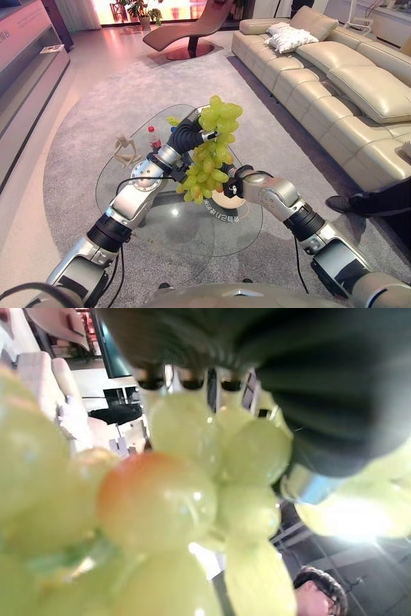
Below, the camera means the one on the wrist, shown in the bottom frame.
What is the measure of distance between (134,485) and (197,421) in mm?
34

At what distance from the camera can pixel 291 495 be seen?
3.48 inches

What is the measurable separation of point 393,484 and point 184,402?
10.2 centimetres

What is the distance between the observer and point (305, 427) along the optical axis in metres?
0.060

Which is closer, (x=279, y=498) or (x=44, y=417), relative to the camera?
(x=44, y=417)

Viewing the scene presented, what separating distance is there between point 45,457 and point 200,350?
0.191 ft

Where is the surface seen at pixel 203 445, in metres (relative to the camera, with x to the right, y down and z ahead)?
(-0.002, -0.012, 0.077)

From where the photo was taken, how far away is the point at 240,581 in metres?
0.082

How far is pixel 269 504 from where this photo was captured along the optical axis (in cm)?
8.5

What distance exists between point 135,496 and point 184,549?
0.024m

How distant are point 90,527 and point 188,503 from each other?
30 millimetres

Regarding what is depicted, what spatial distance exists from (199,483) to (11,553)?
57mm

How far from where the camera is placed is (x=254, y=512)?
8.1cm

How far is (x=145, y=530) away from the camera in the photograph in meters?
0.060

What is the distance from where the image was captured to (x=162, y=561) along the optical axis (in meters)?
0.063

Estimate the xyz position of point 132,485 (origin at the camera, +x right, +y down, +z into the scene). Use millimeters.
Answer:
(-23, 3, 61)

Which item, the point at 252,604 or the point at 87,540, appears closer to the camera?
the point at 87,540

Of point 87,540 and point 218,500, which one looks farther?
point 218,500

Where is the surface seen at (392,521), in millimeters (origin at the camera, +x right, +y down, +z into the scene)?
(87, 22, 95)

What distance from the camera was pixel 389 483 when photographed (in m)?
0.094

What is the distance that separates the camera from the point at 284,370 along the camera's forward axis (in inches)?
2.02
